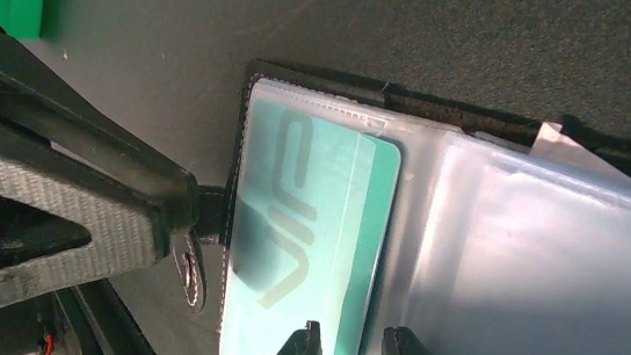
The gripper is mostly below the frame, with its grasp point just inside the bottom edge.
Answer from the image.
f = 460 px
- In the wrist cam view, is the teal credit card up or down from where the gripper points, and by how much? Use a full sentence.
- In the gripper frame, the vertical correction needed to align with the teal credit card is 2.8 cm up.
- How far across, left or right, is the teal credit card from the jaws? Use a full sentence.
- The left/right gap between the gripper fingers and the teal credit card measures 0.9 cm to the left.
